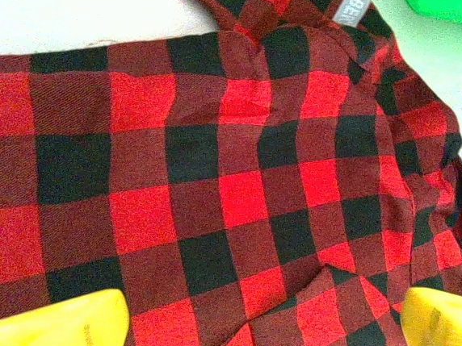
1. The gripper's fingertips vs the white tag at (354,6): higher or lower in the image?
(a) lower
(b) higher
a
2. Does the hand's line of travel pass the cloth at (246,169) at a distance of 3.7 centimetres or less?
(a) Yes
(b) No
a
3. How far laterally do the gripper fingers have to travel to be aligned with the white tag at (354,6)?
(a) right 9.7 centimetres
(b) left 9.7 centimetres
a
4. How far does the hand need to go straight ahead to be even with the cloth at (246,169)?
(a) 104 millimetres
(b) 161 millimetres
b
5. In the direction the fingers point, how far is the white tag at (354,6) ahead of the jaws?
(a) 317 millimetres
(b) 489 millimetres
a
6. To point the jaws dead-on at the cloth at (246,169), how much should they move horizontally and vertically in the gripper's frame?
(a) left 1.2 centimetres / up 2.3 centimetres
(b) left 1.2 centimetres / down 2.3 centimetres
b
